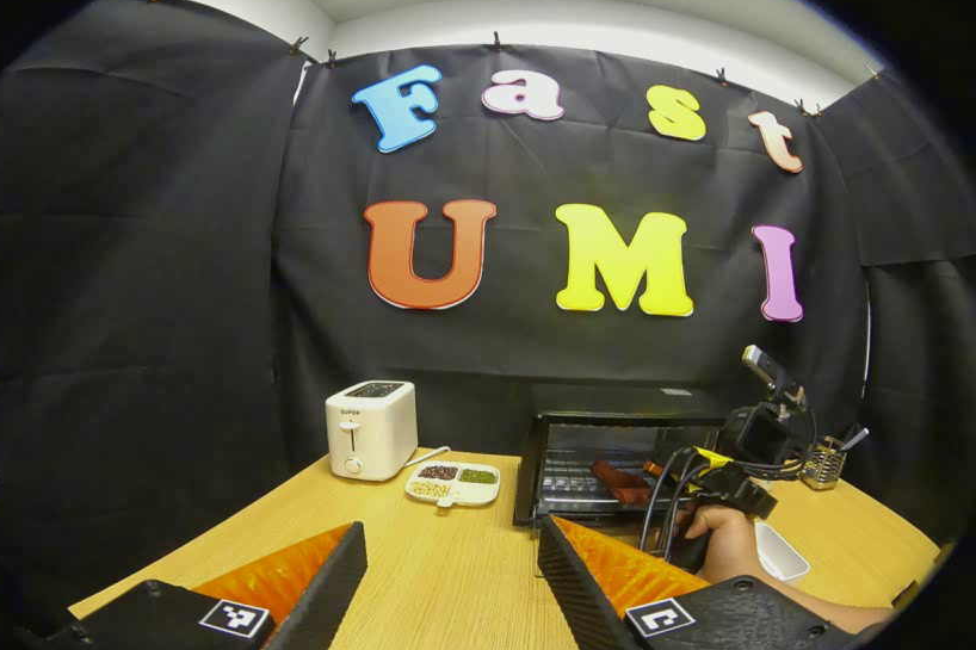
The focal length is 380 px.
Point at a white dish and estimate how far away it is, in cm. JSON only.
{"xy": [448, 490], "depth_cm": 56.8}
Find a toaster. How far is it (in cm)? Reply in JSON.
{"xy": [369, 413], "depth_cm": 60.7}
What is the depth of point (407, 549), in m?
0.427
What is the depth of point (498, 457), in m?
0.751
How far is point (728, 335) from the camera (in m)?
0.753
